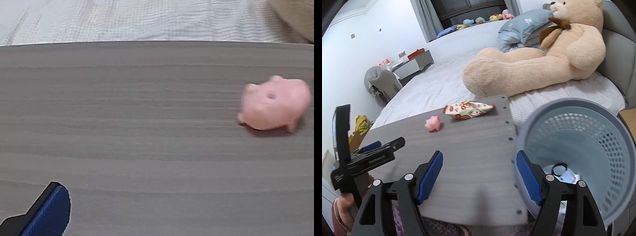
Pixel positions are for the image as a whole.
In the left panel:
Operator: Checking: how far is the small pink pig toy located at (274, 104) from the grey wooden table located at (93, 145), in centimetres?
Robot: About 12.7 centimetres, straight-line.
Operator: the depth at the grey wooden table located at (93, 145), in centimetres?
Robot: Roughly 20.8 centimetres from the viewpoint.
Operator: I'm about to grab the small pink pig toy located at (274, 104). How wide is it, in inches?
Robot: It measures about 1.8 inches.
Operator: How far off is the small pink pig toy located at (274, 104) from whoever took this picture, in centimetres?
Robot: It's roughly 20.3 centimetres from the lens.
